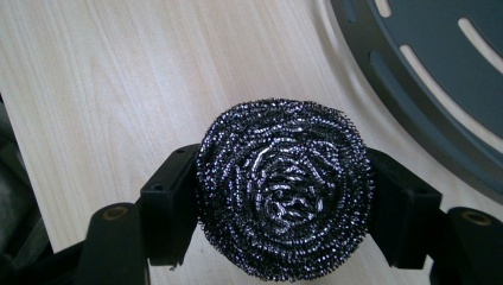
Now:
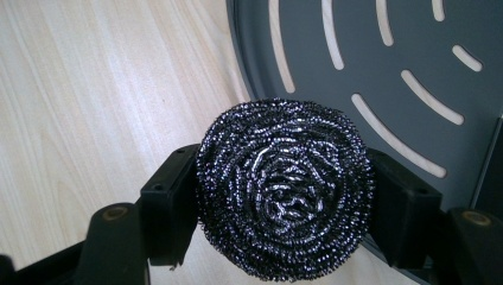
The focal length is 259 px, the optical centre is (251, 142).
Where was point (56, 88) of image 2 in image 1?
[110, 11]
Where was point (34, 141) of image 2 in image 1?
[83, 72]
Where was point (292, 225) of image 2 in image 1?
moved
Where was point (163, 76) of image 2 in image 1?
out of view
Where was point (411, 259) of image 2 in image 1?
on the gripper
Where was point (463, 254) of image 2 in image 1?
on the gripper
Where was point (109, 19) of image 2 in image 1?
out of view
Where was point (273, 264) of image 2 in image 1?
on the gripper
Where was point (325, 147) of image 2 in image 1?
on the gripper
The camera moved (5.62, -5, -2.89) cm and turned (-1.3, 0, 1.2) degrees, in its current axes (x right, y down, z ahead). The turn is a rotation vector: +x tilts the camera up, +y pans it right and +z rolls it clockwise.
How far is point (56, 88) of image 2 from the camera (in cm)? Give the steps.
Match in image 1: (110, 11)
Lens distortion: small
Corrected for the turn = (110, 11) rotated by (1.3, 0, -1.2) degrees = (106, 7)
Shift in y = 7 - 88 = -81 px
Pixels from centre = 7 - 142 = -135 px
Depth = (focal length * move down - pixels from centre * move ahead) / shift = (259 * (-5) - (-135) * (-2.89)) / (-81) = (-1295 - 390.15) / (-81) = -1685.15 / (-81) = 20.8 cm
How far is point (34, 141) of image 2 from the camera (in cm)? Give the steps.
Match in image 1: (83, 72)
Lens distortion: small
Corrected for the turn = (83, 72) rotated by (1.3, 0, -1.2) degrees = (80, 69)
Shift in y = 69 - 141 = -72 px
Pixels from centre = 69 - 142 = -73 px
Depth = (focal length * move down - pixels from centre * move ahead) / shift = (259 * (-5) - (-73) * (-2.89)) / (-72) = (-1295 - 210.97) / (-72) = -1505.97 / (-72) = 20.9 cm
